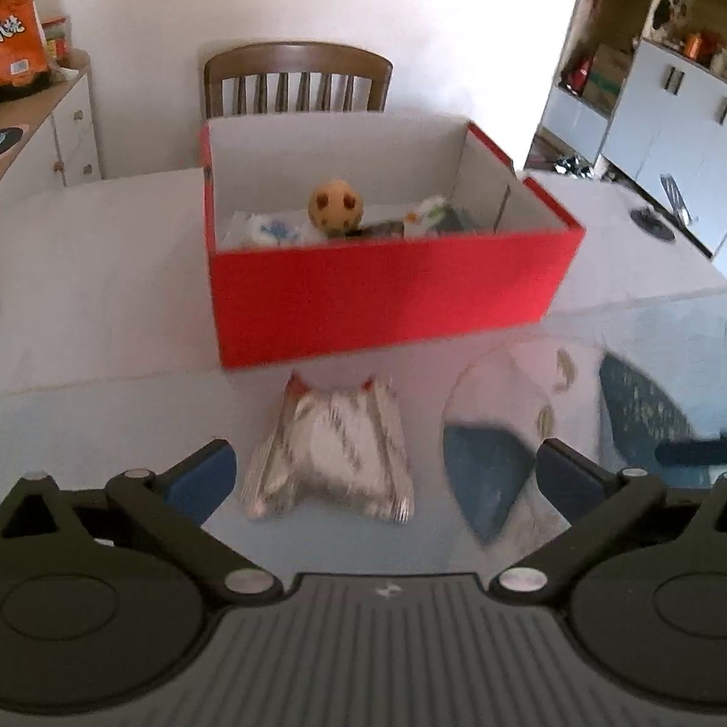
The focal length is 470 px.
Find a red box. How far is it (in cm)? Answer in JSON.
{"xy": [392, 290], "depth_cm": 31.2}
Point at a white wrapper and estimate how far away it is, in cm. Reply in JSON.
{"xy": [267, 228], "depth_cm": 36.5}
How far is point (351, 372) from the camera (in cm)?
34.2
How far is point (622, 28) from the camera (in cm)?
215.0
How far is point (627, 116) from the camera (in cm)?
218.9
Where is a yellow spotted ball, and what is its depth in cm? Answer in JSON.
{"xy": [337, 209], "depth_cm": 36.4}
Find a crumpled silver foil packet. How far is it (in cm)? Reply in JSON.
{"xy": [329, 456], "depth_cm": 25.6}
